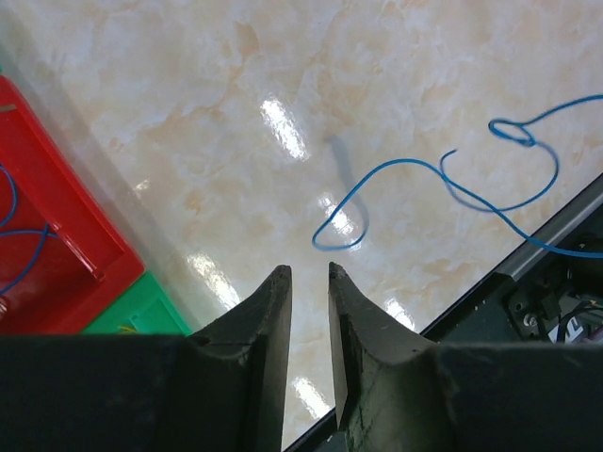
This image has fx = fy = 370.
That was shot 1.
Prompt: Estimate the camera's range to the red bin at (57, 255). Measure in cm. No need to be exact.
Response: Approximately 22 cm

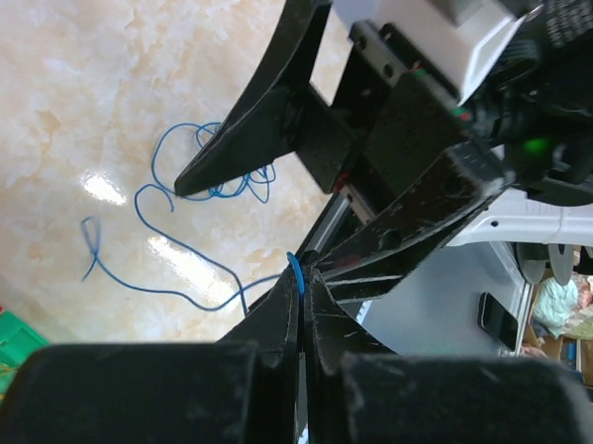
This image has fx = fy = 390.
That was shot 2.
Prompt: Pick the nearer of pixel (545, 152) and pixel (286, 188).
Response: Pixel (545, 152)

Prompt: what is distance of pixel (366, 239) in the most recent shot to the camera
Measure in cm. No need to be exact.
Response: Approximately 16 cm

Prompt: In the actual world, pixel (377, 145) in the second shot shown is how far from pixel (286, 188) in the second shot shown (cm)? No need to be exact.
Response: Approximately 31 cm

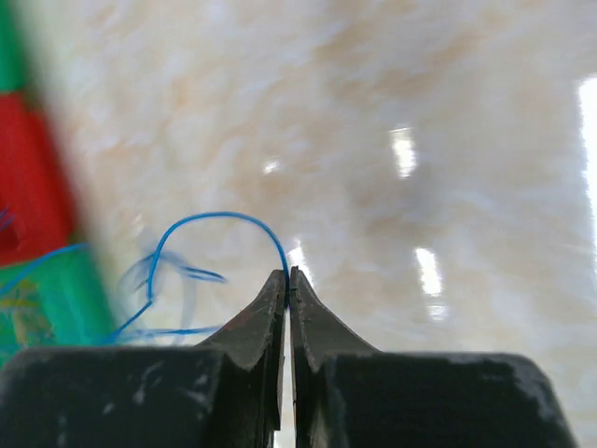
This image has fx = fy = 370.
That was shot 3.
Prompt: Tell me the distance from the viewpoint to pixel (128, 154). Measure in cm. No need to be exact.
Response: Approximately 26 cm

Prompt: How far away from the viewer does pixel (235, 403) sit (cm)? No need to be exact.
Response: Approximately 4 cm

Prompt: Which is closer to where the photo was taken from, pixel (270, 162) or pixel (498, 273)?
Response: Pixel (498, 273)

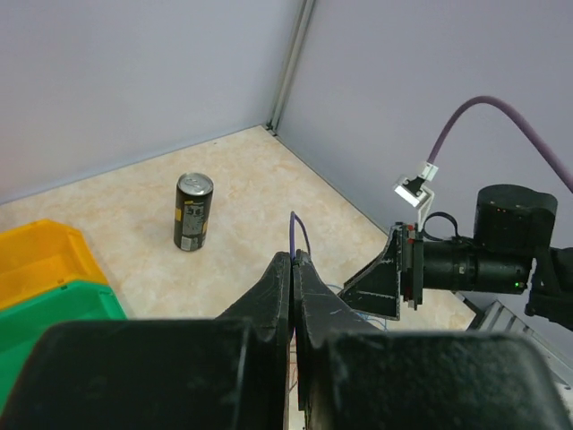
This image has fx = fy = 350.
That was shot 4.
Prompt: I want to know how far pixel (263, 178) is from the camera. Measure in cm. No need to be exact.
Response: Approximately 83 cm

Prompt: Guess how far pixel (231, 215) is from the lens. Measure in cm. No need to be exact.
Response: Approximately 73 cm

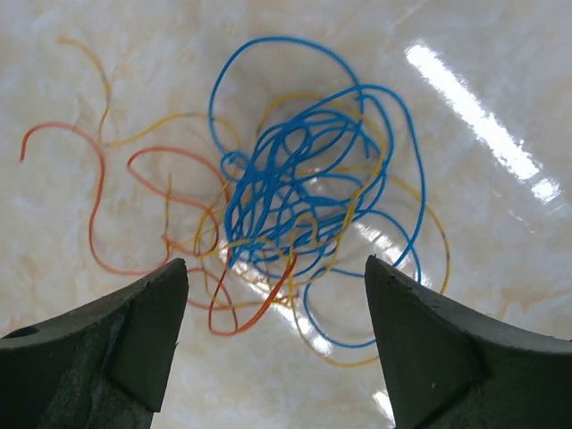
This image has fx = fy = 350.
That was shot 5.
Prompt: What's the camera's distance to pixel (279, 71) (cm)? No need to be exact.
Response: Approximately 19 cm

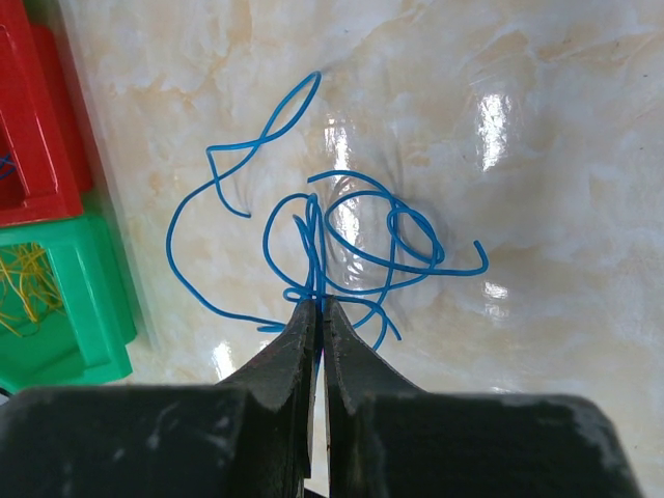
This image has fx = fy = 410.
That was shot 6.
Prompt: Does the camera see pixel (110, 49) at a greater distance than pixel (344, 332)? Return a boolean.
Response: True

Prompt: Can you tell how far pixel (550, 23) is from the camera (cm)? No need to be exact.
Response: Approximately 12 cm

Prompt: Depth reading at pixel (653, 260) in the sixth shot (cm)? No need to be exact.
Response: Approximately 12 cm

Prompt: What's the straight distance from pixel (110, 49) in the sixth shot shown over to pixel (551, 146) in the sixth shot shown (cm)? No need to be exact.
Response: Approximately 23 cm

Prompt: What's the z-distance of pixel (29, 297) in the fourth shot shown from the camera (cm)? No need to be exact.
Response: Approximately 43 cm

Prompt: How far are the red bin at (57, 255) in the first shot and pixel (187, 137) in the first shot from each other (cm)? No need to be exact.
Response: Approximately 11 cm

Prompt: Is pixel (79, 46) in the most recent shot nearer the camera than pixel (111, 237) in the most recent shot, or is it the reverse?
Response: Pixel (79, 46) in the most recent shot

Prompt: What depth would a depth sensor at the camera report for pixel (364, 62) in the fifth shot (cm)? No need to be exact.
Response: Approximately 18 cm

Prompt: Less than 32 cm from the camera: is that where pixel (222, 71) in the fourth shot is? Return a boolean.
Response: False

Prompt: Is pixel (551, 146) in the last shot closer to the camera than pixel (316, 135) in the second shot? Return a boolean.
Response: True

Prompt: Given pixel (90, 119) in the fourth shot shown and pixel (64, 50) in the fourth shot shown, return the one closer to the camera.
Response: Pixel (64, 50) in the fourth shot shown

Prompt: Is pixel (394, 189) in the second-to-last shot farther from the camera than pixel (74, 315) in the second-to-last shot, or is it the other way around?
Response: Pixel (394, 189) in the second-to-last shot

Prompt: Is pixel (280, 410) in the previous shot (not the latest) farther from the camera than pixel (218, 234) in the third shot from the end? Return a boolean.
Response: False

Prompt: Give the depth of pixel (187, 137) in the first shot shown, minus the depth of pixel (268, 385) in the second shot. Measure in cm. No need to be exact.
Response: 19 cm

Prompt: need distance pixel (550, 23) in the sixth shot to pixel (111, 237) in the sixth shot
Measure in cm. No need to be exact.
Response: Approximately 29 cm

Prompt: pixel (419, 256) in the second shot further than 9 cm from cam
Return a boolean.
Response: True

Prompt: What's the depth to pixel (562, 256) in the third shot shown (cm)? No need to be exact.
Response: Approximately 16 cm

